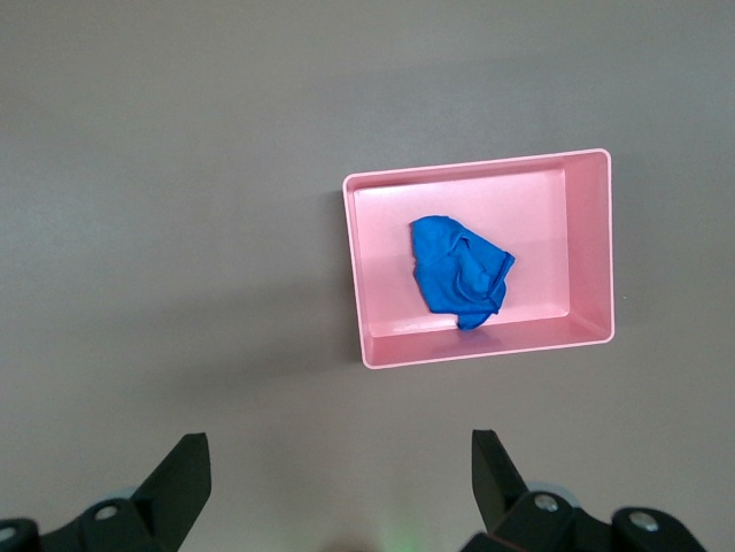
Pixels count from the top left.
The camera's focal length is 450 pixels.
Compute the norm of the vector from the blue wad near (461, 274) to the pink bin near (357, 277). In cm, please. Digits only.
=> 14.7
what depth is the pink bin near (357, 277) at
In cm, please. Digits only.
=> 58.7
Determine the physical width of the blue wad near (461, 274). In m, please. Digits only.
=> 0.146
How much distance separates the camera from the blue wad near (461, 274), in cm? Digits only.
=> 62.1
